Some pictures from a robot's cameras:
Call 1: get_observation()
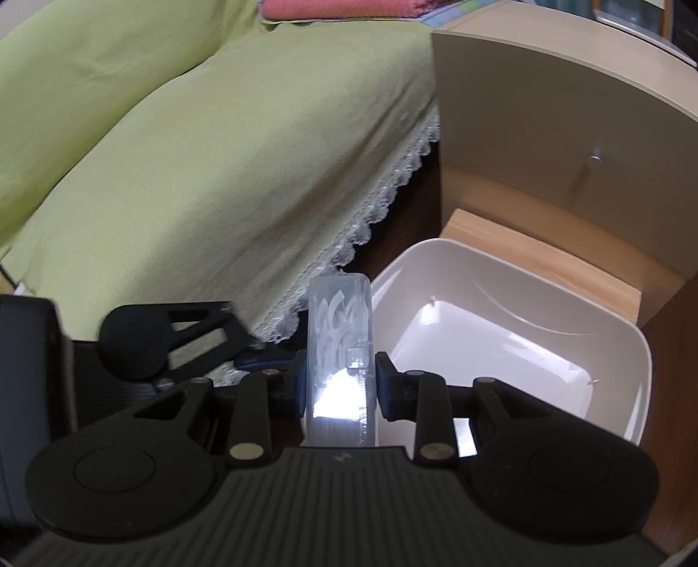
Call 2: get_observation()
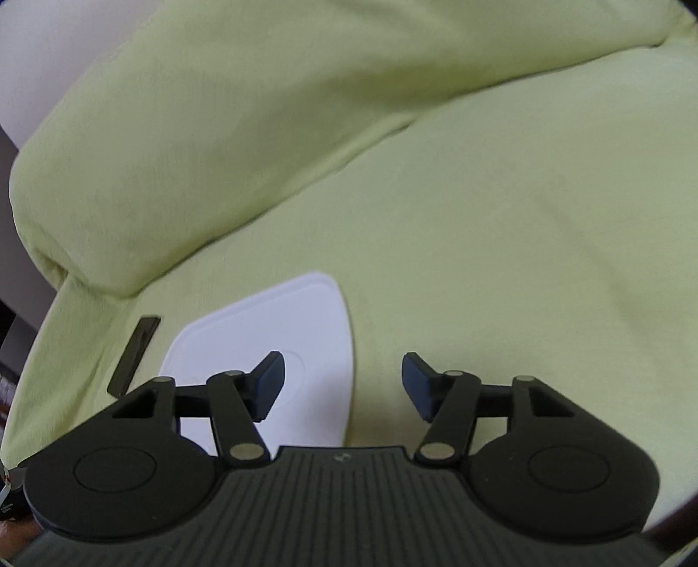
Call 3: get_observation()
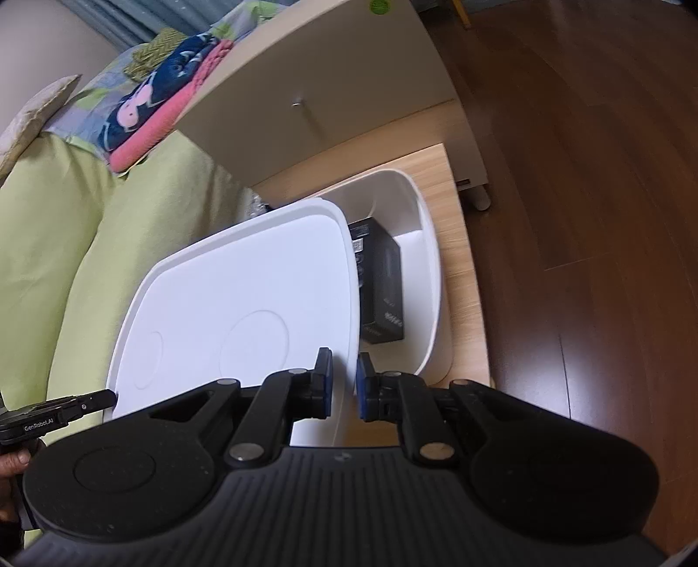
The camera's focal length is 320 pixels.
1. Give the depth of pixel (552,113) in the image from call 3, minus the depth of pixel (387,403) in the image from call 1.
513 millimetres
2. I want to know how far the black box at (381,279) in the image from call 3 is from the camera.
roughly 359 millimetres
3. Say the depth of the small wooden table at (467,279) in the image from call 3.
roughly 360 millimetres
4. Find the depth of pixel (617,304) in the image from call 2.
roughly 187 millimetres
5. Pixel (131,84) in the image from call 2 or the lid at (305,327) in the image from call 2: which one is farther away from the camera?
pixel (131,84) in the image from call 2
